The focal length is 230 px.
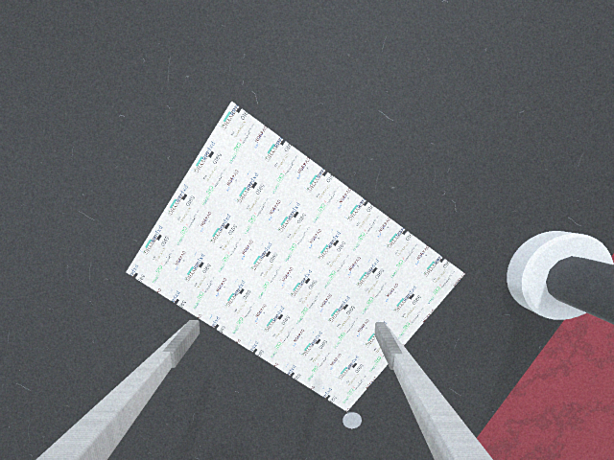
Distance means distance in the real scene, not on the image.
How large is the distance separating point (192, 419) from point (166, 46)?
0.402m

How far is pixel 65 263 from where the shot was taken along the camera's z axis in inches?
9.54

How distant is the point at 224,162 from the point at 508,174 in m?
0.286

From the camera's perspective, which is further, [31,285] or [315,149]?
[31,285]

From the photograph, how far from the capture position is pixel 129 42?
0.210 meters

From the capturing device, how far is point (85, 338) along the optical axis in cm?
25.6

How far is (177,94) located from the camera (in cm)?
21.7

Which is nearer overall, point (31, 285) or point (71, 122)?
point (71, 122)

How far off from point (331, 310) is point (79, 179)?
29.3cm

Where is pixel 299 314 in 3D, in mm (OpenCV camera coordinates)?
(-8, 94, 251)

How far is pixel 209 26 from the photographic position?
0.682 feet

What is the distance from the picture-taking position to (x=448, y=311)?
0.250 meters

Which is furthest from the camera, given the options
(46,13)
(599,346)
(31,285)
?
(599,346)

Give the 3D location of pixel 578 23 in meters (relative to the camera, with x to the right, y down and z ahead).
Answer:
(0.248, -0.189, 0.207)

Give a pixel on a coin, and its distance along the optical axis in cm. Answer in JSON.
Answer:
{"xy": [351, 420], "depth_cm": 26.9}

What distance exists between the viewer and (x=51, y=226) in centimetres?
23.6

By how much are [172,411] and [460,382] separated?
1.120 ft

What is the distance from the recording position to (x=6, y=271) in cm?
24.4
